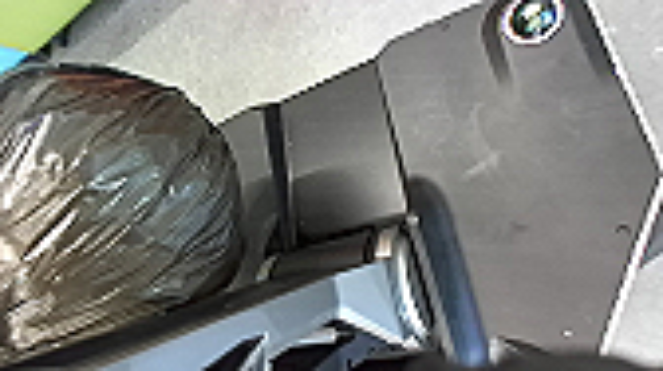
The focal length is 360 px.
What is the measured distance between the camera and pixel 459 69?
0.407m

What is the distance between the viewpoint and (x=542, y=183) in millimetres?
359

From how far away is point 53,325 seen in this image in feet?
0.824

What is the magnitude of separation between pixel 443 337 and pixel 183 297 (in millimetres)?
245

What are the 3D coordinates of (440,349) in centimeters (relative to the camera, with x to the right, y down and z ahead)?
(11.4, 17.1, 37.1)

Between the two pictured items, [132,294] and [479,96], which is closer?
[132,294]

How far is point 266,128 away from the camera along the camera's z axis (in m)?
0.551

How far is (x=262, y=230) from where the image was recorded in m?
0.515

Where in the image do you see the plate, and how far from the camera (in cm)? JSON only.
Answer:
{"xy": [499, 148], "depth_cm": 38.0}

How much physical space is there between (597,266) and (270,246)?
0.375 metres

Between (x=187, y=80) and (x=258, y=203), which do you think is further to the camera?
(x=187, y=80)

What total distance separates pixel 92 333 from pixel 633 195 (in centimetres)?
45.8

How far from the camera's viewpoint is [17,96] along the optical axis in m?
0.245

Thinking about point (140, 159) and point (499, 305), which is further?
point (499, 305)

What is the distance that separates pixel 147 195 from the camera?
0.866ft

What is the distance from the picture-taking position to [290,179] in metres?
0.551

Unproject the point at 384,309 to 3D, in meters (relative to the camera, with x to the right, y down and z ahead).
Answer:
(0.050, 0.114, 0.328)

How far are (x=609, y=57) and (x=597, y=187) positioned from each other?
127mm
